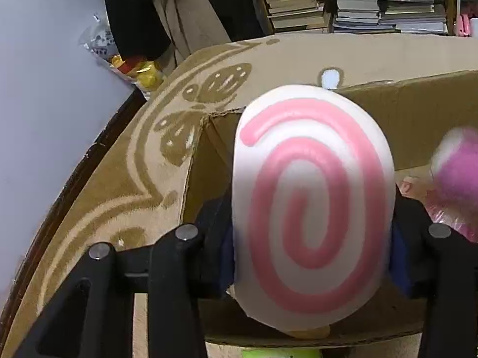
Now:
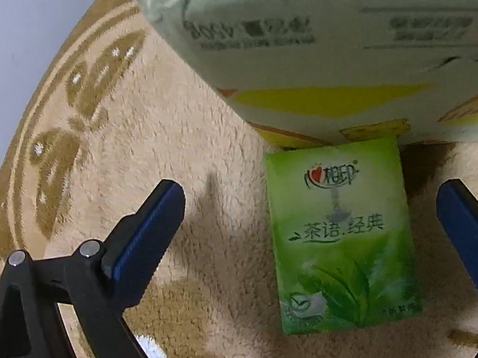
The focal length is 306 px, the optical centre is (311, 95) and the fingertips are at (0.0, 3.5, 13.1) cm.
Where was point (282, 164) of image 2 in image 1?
[252, 356]
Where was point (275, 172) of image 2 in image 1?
out of view
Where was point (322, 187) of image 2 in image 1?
out of view
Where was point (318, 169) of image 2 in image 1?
out of view
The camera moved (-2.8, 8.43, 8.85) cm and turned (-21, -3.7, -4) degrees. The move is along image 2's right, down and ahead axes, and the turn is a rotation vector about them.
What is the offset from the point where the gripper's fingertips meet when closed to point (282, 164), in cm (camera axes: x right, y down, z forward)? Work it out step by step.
Same point in image 1: (252, 356)
Lens distortion: too large to triangulate
Depth ~ 11.6 cm
Right of the camera = (x - centre x) * depth / focal length = (282 - 311) * 11.6 / 306 = -1.1 cm
Down from the camera = (y - centre y) * depth / focal length = (164 - 95) * 11.6 / 306 = 2.6 cm
Offset = (right, down, depth) - fingertips = (-1.1, 2.6, 11.6) - (0.0, 3.5, 13.1) = (-1.1, -0.9, -1.5) cm
Between the fingers? maybe
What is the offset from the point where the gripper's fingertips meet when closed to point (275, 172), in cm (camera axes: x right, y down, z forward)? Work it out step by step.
Same point in image 1: out of view, so can't triangulate
Depth ~ 11.5 cm
Right of the camera = (x - centre x) * depth / focal length = (275 - 311) * 11.5 / 306 = -1.4 cm
Down from the camera = (y - centre y) * depth / focal length = (172 - 95) * 11.5 / 306 = 2.9 cm
Offset = (right, down, depth) - fingertips = (-1.4, 2.9, 11.5) - (0.0, 3.5, 13.1) = (-1.4, -0.6, -1.6) cm
Between the fingers? yes
